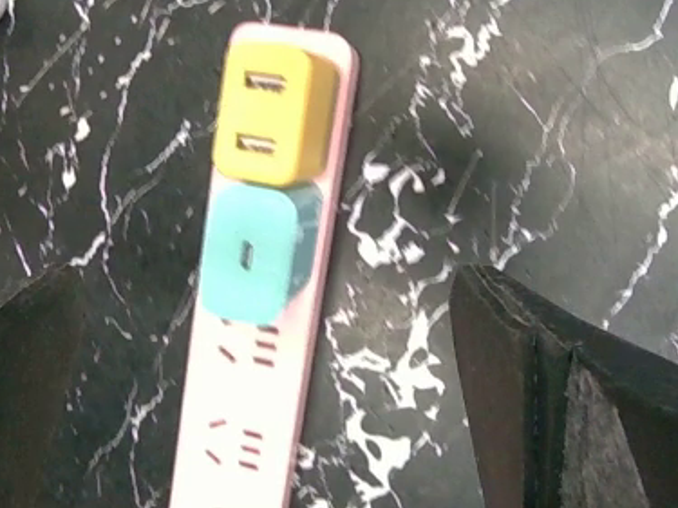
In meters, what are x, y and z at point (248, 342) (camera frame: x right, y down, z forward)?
(-0.033, 0.032, 0.264)

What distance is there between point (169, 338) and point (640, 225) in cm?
19.0

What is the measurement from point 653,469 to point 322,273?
0.203 metres

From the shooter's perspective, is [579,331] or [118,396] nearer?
[579,331]

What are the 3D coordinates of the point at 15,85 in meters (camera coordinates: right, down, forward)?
(-0.139, -0.072, 0.293)

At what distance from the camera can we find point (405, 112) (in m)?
0.265

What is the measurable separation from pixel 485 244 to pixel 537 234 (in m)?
0.019

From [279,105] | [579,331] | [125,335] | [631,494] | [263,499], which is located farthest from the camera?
[125,335]

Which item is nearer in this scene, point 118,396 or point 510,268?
point 510,268

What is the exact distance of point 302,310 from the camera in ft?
0.848

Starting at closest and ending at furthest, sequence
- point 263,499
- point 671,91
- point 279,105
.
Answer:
point 279,105
point 671,91
point 263,499

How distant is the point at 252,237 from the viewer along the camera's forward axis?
8.34 inches

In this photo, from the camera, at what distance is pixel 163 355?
0.304m

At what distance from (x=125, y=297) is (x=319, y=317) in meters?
0.085

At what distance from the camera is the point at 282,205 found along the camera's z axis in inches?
8.19

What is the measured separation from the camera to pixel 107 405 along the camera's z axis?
0.314 meters

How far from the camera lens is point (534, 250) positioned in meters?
0.266

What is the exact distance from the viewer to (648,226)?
0.843ft

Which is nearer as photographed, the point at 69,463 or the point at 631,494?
the point at 631,494

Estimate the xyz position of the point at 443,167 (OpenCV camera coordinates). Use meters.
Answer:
(0.039, -0.033, 0.266)

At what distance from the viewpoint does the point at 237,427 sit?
0.272 metres

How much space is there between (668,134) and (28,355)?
0.722 feet

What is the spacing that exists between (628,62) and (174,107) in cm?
17.1
